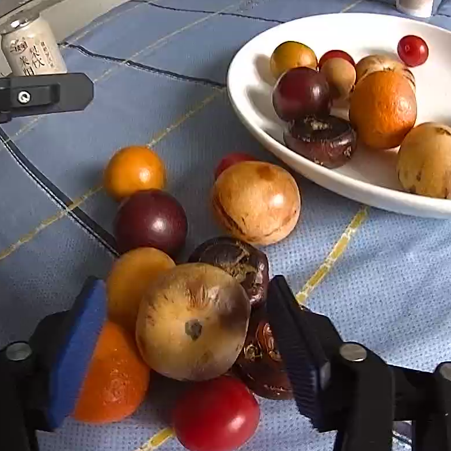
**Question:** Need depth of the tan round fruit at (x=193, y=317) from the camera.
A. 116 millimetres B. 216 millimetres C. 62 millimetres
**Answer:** A

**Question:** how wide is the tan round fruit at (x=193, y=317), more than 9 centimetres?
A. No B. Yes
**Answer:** A

